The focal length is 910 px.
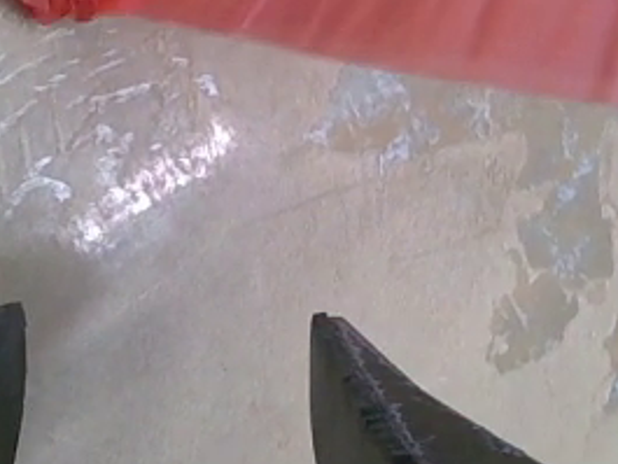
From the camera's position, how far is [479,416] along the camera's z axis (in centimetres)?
25.5

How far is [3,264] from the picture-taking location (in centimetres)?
16.9

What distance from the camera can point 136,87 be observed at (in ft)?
0.60

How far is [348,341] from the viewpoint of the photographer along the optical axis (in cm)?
13.2

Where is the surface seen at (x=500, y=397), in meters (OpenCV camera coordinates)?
(0.052, 0.045, 0.259)

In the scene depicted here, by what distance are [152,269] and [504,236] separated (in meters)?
0.11

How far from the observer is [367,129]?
0.22m

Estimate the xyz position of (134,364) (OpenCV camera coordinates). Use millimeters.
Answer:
(-37, 28, 189)

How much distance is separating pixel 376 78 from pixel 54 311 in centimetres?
9.6

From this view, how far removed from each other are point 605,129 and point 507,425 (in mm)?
91

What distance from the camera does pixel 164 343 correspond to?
193 mm

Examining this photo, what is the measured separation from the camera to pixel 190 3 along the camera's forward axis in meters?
0.15

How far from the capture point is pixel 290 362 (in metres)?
0.21

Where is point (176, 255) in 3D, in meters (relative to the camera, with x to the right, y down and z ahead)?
(-0.028, 0.005, 0.192)

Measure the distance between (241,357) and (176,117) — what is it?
56 mm

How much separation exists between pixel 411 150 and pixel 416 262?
28mm

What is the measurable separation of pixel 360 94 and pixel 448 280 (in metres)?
0.06

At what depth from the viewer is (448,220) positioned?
0.787ft
